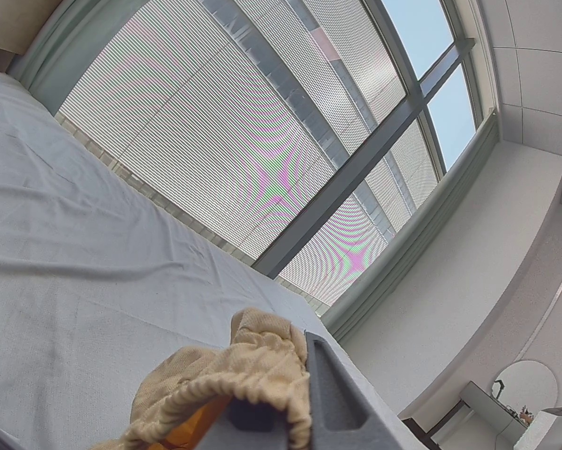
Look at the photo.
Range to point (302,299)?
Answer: 1623 millimetres.
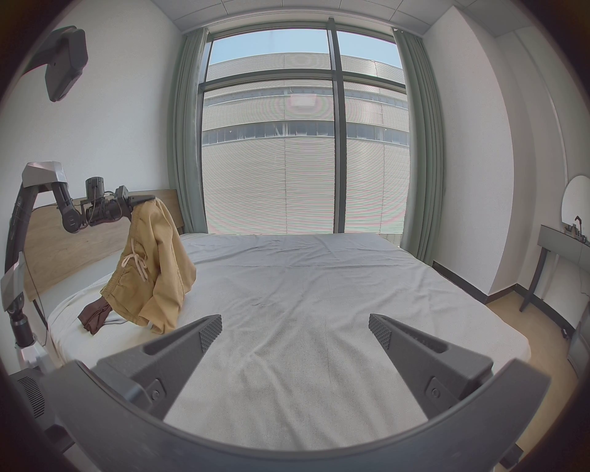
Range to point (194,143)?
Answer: 1249 millimetres.
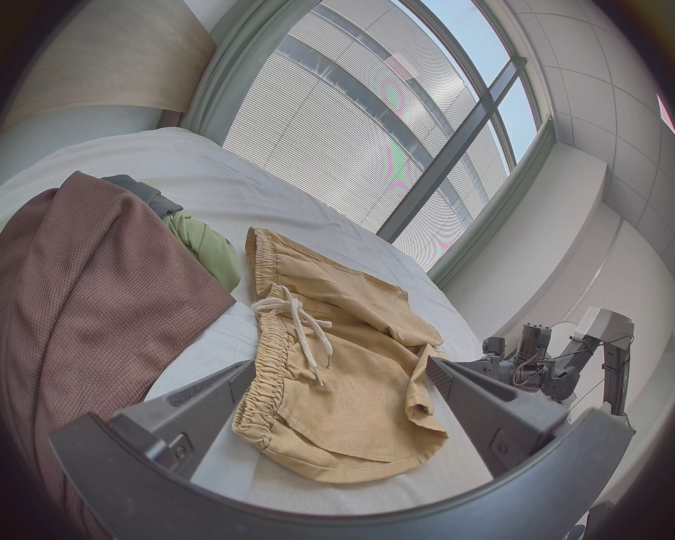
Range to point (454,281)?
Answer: 1906 millimetres.
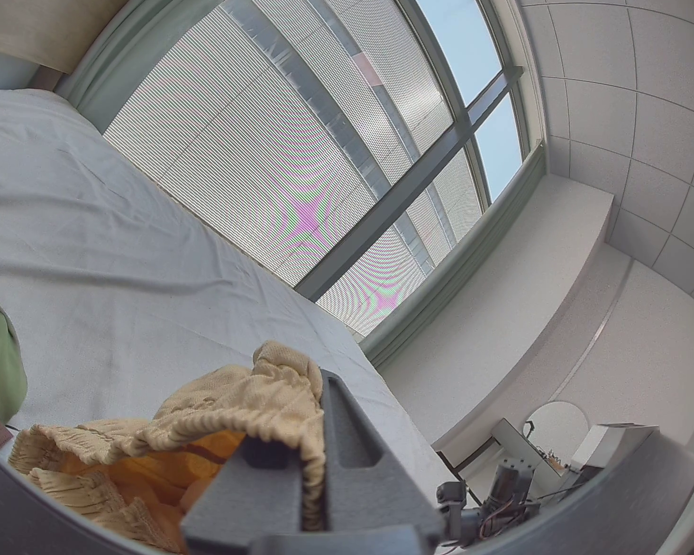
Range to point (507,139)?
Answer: 1917 millimetres.
